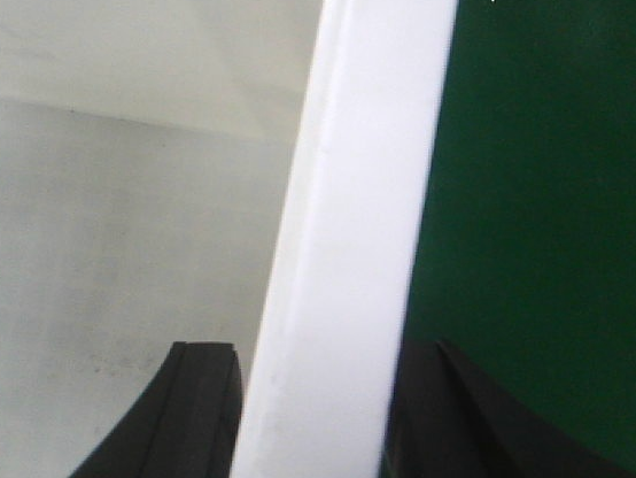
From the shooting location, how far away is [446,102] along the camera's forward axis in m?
0.439

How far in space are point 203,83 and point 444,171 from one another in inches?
8.69

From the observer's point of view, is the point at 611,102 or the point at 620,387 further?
the point at 611,102

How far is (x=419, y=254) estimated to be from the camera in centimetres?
40.4

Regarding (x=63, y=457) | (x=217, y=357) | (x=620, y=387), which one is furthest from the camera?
(x=620, y=387)

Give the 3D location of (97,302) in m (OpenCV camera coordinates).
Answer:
(-0.120, 0.035, 0.310)

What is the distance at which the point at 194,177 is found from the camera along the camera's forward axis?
1.041 feet

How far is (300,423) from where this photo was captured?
0.299 feet

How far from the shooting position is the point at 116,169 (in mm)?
321

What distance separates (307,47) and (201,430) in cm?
16.2

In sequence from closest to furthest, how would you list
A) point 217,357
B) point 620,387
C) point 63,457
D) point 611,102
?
point 217,357, point 63,457, point 620,387, point 611,102

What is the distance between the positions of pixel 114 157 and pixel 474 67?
0.948 feet

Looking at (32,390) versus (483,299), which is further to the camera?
(483,299)

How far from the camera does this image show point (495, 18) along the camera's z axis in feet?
1.541

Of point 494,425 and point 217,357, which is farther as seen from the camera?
point 217,357

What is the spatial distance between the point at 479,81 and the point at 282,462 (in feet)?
1.368

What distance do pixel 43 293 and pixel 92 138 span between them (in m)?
0.091

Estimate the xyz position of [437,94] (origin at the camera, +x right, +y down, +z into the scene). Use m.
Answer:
(0.021, -0.026, 0.102)

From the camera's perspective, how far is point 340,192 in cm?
9.9

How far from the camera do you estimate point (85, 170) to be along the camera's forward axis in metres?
0.322

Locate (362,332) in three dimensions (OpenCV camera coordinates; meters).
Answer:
(0.007, 0.016, 0.096)

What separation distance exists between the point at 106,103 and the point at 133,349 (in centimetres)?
13.3

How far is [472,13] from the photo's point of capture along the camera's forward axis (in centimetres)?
47.2
